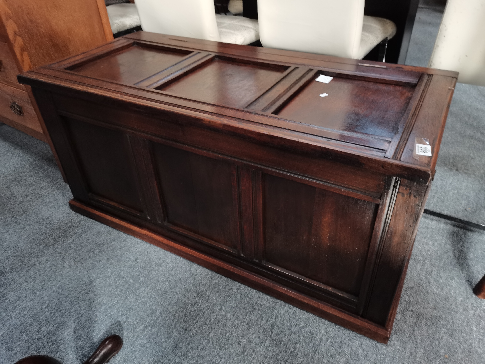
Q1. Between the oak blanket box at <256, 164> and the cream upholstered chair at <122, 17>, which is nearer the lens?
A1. the oak blanket box

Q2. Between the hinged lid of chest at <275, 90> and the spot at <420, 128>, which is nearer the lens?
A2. the spot at <420, 128>

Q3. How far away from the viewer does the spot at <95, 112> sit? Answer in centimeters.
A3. 133.0 cm

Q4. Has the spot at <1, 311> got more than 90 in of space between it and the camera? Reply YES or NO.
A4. NO

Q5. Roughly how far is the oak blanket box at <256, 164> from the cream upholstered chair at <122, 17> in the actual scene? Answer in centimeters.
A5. 123.9 cm

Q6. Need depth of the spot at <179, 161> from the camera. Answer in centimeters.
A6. 128.8 cm

